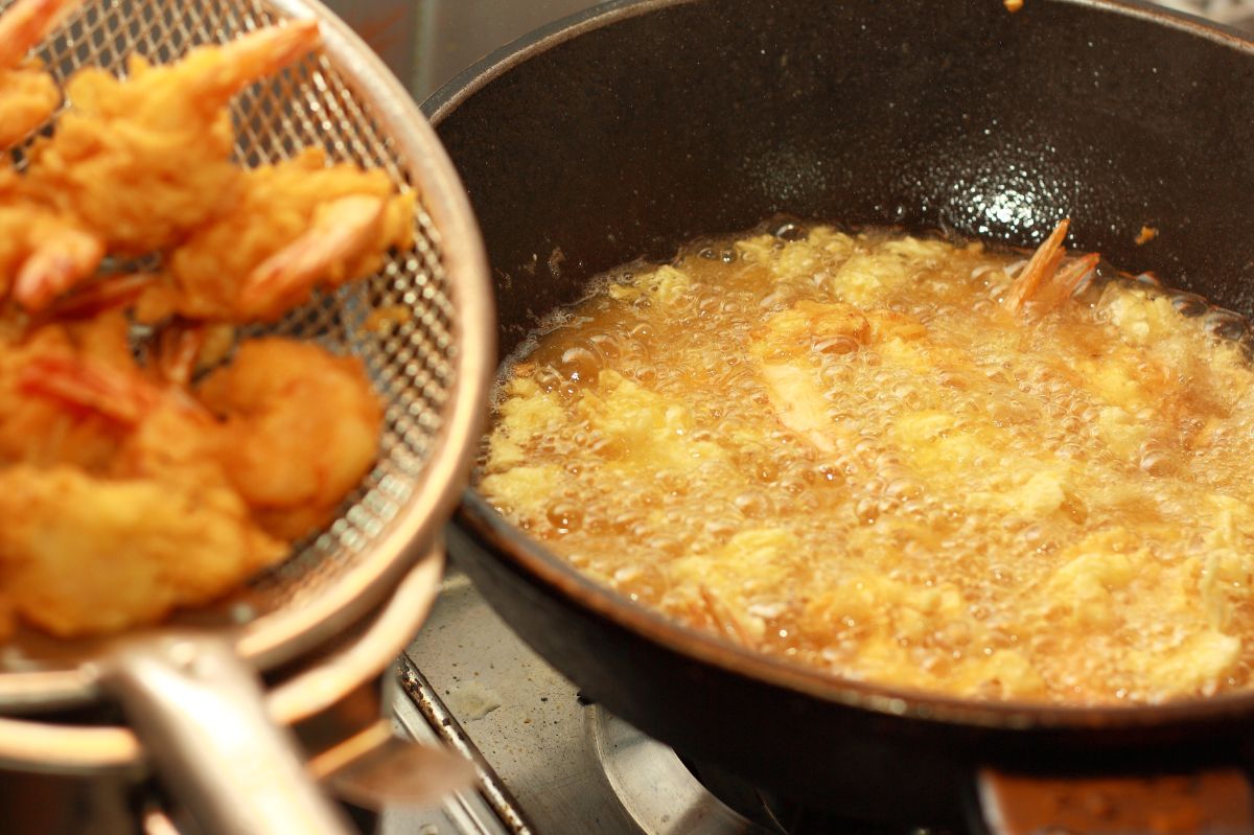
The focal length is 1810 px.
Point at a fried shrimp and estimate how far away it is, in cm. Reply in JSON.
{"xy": [156, 139], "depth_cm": 47.1}
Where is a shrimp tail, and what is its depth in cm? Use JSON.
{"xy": [314, 255], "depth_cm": 47.5}
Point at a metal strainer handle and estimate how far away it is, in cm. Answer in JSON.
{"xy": [217, 739], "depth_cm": 39.7}
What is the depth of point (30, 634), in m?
0.437
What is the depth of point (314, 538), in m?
0.478
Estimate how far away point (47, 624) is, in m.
0.432
